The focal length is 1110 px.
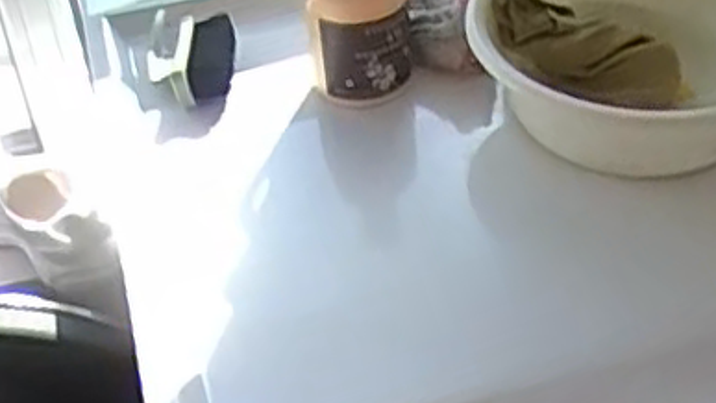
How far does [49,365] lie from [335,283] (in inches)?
12.30

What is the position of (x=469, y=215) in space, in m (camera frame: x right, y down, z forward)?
(0.087, 0.011, 0.863)

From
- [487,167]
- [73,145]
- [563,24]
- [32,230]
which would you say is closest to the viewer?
[563,24]

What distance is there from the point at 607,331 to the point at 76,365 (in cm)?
46.3

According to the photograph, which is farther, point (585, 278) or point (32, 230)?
point (32, 230)

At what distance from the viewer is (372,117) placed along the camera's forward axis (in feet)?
2.73

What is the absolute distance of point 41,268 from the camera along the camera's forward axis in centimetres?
108.5

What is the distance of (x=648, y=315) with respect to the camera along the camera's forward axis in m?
0.79

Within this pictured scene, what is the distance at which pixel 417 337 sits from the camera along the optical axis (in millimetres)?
857

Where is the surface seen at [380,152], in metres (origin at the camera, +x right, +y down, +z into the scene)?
(0.017, -0.038, 0.858)

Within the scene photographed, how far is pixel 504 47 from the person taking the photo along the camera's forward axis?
765 mm

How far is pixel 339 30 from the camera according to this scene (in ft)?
2.51

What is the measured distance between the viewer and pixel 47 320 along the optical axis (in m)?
1.00

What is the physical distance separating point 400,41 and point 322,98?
0.247ft

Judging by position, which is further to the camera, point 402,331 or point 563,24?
point 402,331

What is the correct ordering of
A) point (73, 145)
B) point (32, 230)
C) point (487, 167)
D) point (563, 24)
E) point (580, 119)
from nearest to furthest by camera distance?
1. point (580, 119)
2. point (563, 24)
3. point (487, 167)
4. point (32, 230)
5. point (73, 145)

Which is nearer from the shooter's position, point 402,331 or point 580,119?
point 580,119

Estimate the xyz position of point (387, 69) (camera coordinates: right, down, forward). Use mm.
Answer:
(21, -94, 781)

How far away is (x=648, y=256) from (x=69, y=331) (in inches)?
20.33

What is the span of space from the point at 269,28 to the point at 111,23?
0.417 ft

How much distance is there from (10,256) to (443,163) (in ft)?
1.66

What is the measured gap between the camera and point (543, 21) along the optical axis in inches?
29.99

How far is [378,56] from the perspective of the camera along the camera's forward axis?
758mm
